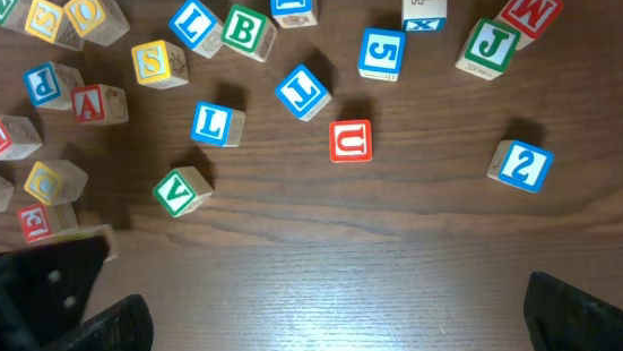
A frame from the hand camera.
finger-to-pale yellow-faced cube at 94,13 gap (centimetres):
32.2
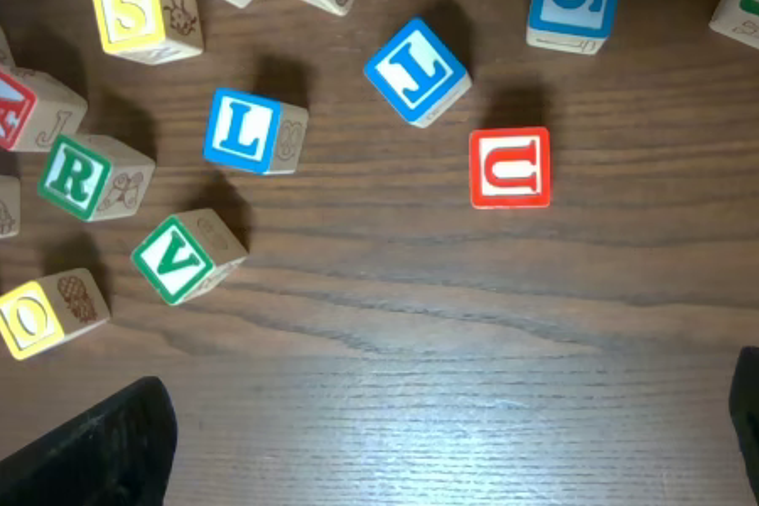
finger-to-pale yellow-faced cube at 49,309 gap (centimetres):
23.0
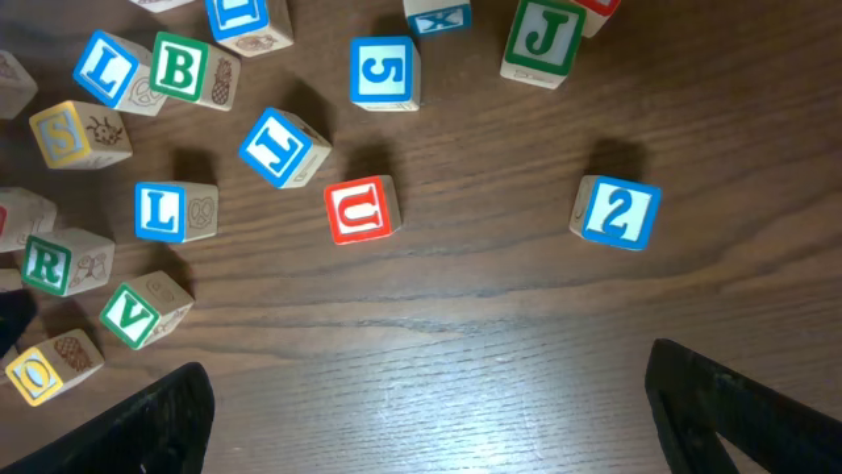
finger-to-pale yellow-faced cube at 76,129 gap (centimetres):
24.5
